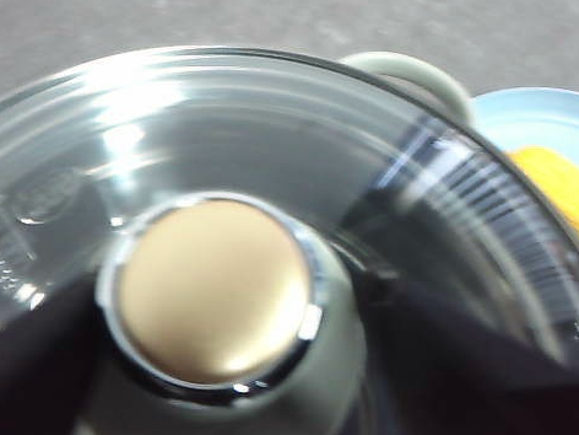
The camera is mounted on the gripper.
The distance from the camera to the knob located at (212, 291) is 4 inches.
